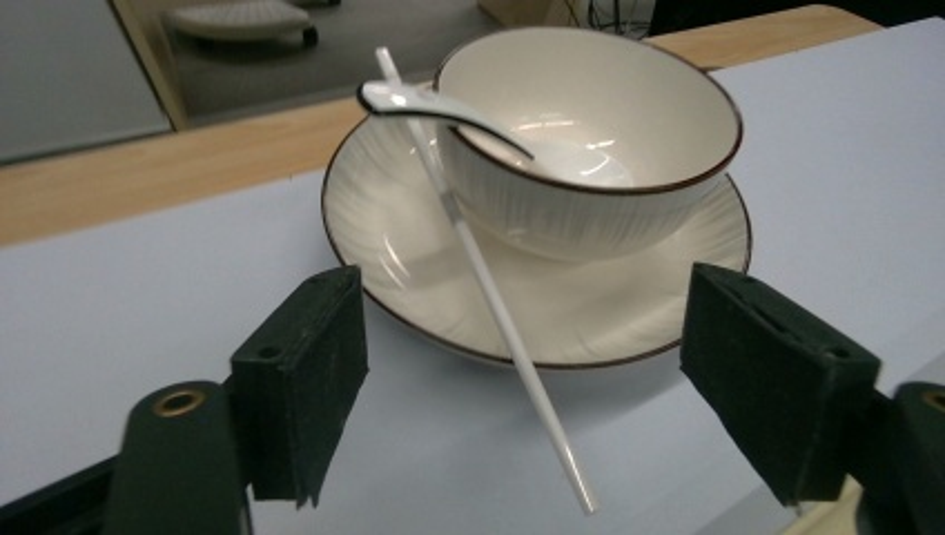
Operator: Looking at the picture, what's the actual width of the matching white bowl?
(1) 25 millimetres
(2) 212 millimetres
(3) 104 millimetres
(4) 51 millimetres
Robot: 3
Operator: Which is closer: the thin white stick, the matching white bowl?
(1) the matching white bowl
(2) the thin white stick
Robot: 2
